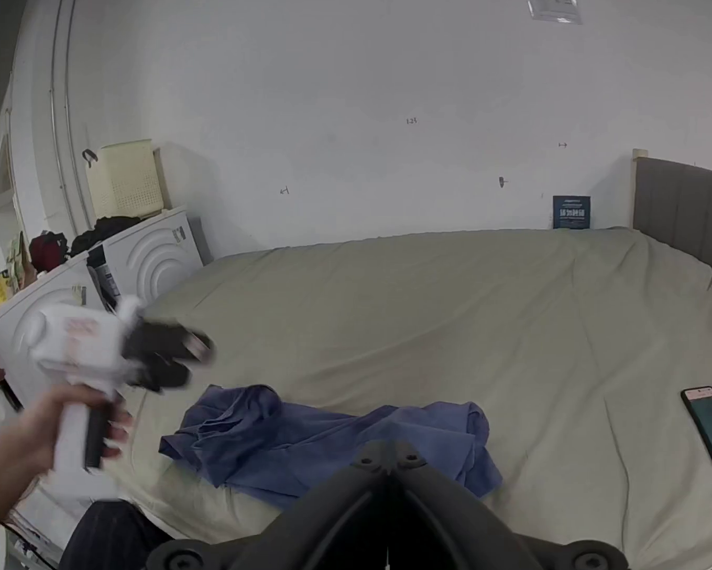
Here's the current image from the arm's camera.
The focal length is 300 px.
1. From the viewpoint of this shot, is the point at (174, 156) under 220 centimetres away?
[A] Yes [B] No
A
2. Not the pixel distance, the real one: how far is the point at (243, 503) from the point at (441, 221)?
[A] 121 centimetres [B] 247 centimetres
A
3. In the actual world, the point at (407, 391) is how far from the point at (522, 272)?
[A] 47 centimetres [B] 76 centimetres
A
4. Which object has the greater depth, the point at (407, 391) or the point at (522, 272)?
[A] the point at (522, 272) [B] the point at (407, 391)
A
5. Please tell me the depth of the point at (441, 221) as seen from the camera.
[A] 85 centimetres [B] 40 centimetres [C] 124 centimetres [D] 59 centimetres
C
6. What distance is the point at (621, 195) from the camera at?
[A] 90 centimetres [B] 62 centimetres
A
